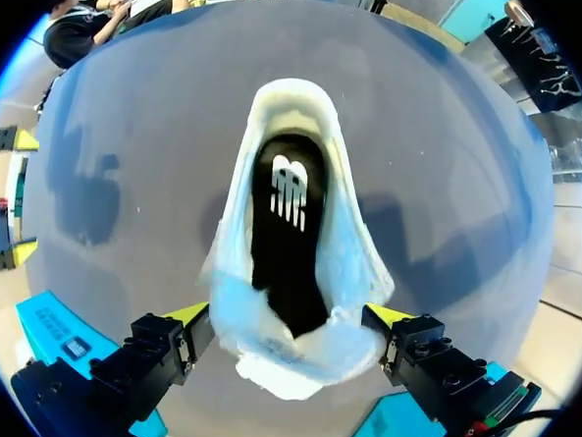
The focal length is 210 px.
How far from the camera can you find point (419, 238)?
0.690 feet

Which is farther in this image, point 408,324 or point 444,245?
point 444,245

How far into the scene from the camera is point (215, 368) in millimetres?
213

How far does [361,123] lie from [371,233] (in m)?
0.12

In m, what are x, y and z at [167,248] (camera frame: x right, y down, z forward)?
(-0.144, 0.034, 0.210)

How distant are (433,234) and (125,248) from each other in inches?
15.58

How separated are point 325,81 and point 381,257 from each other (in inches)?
8.47

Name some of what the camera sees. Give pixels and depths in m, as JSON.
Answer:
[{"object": "black insole", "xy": [288, 217], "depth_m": 0.171}]

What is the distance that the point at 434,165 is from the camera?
0.21 metres

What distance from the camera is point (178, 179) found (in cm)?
20.9

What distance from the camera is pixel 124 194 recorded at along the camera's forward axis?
0.21 metres

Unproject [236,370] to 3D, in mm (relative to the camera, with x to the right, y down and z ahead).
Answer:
(-73, 200, 213)

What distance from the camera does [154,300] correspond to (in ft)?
0.69

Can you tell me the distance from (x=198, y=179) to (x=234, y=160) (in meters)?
0.04

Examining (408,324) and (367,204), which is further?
(367,204)

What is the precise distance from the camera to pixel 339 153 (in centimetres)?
11.8

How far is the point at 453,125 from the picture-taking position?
0.21m
